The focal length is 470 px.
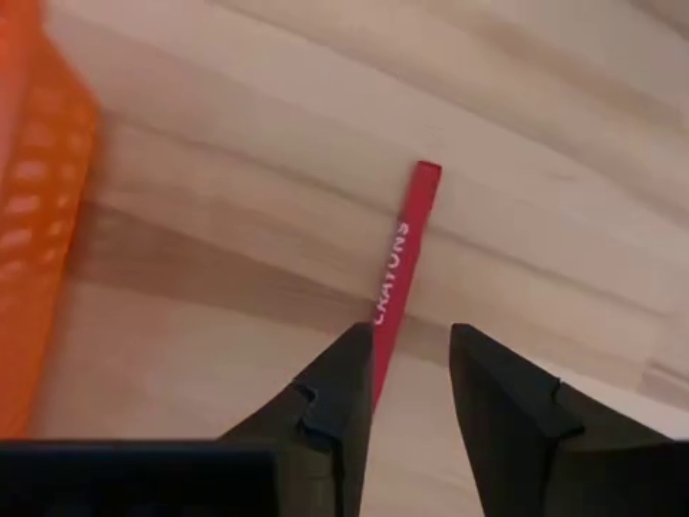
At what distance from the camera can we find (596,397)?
0.153 metres

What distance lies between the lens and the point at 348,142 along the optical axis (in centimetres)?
13.8

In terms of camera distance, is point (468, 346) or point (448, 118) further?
point (448, 118)

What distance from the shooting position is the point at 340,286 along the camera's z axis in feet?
0.469

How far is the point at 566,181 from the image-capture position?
0.145m

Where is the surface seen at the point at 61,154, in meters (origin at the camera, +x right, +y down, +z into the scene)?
(-0.067, -0.025, 0.115)

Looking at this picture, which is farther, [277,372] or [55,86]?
[277,372]

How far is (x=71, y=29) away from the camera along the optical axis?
131 millimetres

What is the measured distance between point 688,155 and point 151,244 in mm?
172

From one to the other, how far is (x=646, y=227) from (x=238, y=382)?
0.463ft

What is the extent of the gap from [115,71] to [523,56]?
4.66 inches

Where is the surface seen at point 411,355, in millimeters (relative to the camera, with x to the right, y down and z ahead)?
(22, 31, 148)

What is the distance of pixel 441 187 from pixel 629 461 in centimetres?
10.7

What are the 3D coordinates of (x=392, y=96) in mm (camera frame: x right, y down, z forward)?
(14, -48, 138)

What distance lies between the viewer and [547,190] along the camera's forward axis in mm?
145

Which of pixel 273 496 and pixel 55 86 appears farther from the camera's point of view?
pixel 55 86

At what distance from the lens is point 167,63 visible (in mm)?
133

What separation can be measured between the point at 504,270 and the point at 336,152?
65mm

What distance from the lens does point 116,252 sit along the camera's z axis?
0.452 feet

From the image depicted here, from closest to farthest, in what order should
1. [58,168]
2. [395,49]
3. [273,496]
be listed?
1. [273,496]
2. [58,168]
3. [395,49]

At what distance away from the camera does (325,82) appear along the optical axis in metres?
0.136

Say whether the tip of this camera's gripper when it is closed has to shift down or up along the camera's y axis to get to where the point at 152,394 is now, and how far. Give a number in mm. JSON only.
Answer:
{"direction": "down", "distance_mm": 21}

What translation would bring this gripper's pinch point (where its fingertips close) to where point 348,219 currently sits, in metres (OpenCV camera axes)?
(-0.016, -0.031, 0.033)

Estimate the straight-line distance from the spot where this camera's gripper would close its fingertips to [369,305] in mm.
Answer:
37

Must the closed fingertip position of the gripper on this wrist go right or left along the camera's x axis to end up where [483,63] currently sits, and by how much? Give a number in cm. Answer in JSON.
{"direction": "right", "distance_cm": 2.4}

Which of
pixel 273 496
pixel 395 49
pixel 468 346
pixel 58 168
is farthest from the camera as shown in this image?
pixel 395 49
